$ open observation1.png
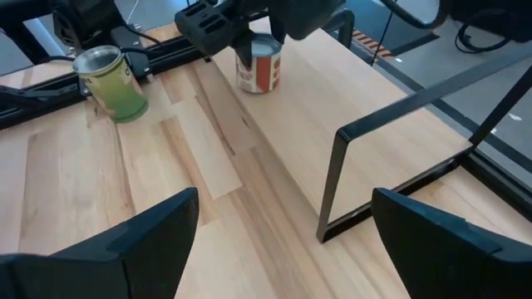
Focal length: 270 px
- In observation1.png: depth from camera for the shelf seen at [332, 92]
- Close to 377 millimeters.
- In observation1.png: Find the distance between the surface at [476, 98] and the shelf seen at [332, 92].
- roughly 1667 millimeters
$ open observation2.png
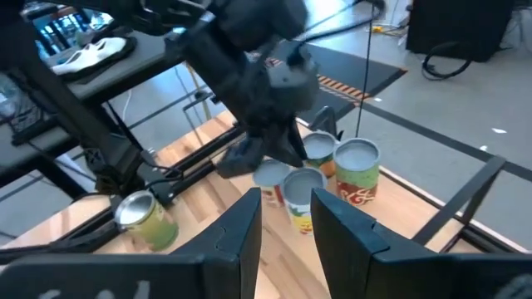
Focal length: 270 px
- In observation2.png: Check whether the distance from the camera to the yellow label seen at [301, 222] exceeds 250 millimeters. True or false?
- true
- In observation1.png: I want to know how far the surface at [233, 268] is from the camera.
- 289 millimeters, roughly.
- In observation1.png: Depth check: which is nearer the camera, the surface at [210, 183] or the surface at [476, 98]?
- The surface at [210, 183] is the nearer one.
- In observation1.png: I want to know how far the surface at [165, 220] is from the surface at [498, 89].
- ~2122 millimeters
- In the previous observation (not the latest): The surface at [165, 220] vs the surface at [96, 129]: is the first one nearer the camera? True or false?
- true
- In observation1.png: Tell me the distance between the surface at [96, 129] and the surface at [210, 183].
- Roughly 231 millimeters.
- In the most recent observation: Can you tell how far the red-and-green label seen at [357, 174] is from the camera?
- 368 millimeters, roughly.
